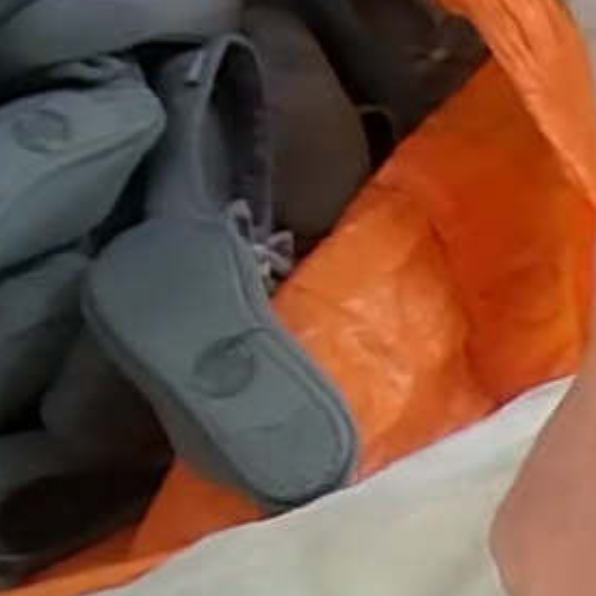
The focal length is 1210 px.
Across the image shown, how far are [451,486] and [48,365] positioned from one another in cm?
44.9

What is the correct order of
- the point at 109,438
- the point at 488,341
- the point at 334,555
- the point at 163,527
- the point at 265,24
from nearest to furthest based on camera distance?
the point at 334,555
the point at 163,527
the point at 109,438
the point at 488,341
the point at 265,24

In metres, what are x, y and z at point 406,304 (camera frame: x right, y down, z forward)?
(0.067, 0.004, 0.754)

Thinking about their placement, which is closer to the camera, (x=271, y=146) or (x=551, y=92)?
(x=551, y=92)

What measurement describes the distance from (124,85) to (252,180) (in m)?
0.115

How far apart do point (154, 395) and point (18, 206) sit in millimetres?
160

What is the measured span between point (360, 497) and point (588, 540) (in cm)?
12.9

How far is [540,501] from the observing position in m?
0.268

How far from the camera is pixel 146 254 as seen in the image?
73.6 cm

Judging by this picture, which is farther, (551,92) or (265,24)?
(265,24)

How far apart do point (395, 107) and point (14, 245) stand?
0.337m

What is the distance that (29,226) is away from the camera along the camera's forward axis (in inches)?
29.23

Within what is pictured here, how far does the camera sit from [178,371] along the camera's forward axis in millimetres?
642

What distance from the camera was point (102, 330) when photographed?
0.681 m

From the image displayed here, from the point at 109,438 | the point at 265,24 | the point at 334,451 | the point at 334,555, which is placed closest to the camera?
the point at 334,555

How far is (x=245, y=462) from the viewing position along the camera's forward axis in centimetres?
61.3

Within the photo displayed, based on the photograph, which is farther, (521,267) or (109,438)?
(521,267)

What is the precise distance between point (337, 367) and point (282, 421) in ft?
0.339

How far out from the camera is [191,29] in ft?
2.812

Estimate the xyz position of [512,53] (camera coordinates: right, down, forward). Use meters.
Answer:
(0.130, -0.148, 0.734)

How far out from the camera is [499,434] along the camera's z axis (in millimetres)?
381

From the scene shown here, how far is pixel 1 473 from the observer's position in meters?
0.714

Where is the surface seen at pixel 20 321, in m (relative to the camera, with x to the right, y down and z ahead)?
(-0.175, 0.015, 0.762)
